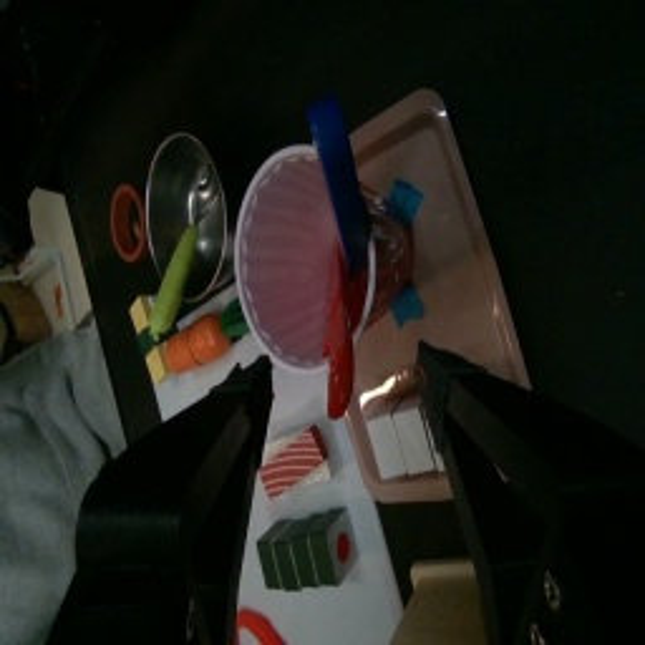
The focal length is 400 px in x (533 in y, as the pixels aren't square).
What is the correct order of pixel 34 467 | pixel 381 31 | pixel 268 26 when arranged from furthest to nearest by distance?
pixel 34 467, pixel 268 26, pixel 381 31

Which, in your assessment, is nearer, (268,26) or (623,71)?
(623,71)

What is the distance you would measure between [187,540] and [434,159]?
0.27 m

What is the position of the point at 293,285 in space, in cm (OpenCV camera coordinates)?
(-2.3, -2.0, 29.0)

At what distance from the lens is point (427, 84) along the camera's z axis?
0.29 metres

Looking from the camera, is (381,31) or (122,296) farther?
(122,296)

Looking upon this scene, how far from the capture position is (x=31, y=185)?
2.069 ft

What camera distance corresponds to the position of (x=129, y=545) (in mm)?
70

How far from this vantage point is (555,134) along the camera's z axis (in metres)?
0.25

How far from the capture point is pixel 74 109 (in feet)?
1.74

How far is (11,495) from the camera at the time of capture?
771 mm

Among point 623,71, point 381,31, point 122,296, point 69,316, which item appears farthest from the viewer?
point 69,316

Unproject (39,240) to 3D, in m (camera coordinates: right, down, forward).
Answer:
(-1.549, -0.329, 2.121)

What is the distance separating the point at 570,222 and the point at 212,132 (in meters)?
0.34

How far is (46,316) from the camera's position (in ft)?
6.81

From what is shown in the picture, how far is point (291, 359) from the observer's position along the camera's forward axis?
249mm

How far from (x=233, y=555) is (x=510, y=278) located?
0.24m

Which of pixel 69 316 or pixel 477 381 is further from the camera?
pixel 69 316

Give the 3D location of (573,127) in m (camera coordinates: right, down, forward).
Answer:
(0.157, -0.092, 0.247)

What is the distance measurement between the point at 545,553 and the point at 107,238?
592mm

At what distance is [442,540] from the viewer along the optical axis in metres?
0.32

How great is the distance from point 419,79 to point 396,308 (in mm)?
131

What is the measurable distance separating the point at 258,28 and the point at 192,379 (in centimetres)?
29.2
